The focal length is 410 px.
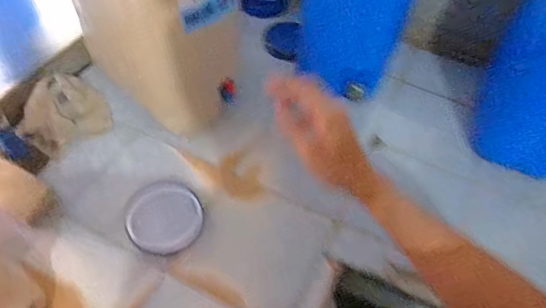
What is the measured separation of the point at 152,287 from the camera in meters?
0.593

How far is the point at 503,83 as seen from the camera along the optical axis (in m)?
0.971

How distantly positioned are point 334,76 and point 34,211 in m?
0.589

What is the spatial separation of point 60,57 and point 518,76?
0.987m

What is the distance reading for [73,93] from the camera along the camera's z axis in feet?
2.472

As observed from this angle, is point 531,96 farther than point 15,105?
Yes

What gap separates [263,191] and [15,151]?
415mm

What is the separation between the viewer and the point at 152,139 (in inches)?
29.08

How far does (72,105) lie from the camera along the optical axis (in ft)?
2.465

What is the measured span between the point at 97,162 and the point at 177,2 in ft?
1.068

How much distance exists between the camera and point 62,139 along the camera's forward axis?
0.729 metres

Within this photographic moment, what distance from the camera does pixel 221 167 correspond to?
71.5 cm

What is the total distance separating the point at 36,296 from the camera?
521mm

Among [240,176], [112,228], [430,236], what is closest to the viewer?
[430,236]

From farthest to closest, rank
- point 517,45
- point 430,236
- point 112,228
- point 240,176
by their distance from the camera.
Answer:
point 517,45 → point 240,176 → point 112,228 → point 430,236

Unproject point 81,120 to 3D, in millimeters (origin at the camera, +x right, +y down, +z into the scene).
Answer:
(-354, -62, 752)

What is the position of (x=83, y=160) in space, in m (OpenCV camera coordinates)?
(-0.329, 0.011, 0.706)

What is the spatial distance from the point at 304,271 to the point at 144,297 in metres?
0.240

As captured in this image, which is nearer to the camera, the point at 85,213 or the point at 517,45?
the point at 85,213

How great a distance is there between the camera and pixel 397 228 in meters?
0.444

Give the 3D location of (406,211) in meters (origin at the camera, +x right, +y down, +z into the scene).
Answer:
(0.144, 0.063, 0.440)

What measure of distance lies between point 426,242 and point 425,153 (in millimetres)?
467

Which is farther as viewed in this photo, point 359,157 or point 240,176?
point 240,176
